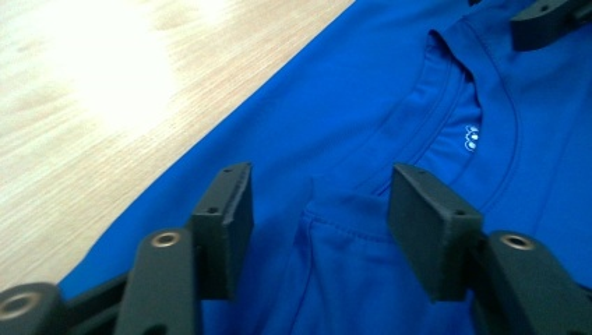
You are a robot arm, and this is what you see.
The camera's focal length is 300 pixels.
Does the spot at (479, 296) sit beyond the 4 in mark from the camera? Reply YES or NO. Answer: NO.
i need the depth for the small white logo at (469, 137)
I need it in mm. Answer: 148 mm.
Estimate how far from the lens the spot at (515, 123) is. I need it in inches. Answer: 5.9 in.
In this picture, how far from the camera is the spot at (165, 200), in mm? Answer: 120 mm.
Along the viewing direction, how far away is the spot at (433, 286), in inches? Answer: 2.9 in.
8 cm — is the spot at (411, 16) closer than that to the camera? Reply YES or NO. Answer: NO.
